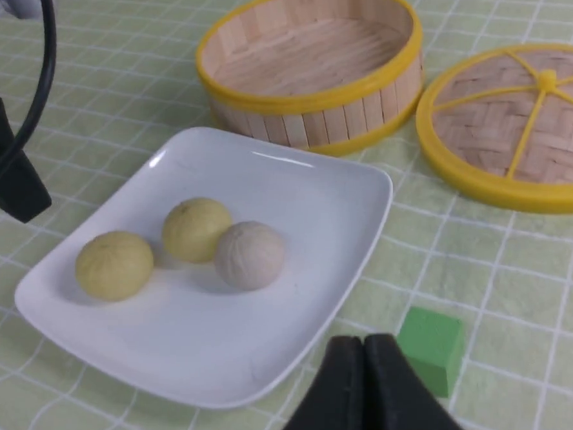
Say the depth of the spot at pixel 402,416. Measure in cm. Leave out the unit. 8.3
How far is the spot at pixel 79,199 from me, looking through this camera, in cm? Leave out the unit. 56.9
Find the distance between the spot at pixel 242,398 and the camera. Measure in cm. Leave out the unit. 36.6
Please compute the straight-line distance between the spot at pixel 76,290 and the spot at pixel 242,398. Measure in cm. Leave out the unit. 17.9
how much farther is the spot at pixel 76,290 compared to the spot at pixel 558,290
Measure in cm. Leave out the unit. 7.7
